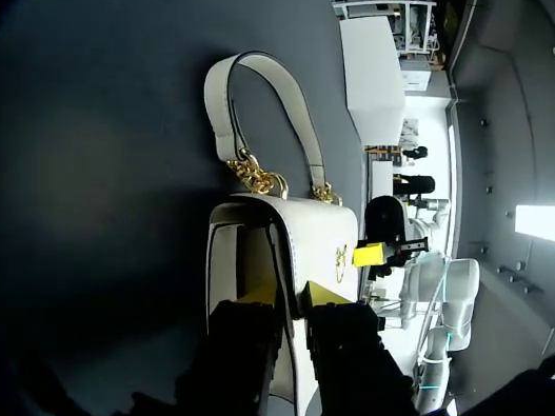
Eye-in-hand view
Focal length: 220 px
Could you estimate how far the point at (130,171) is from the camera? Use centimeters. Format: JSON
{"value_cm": 7.4}
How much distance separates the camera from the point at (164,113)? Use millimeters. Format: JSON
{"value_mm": 85}
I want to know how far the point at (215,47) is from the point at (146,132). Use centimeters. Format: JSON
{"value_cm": 7.1}
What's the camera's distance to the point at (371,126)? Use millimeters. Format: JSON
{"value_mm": 576}
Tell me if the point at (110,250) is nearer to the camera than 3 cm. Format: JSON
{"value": false}
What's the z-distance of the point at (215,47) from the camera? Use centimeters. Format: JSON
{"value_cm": 10.5}
